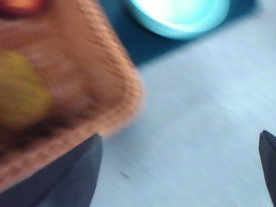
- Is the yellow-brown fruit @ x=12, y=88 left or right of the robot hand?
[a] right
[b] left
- b
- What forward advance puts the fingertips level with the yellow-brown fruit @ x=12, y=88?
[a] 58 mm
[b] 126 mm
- b
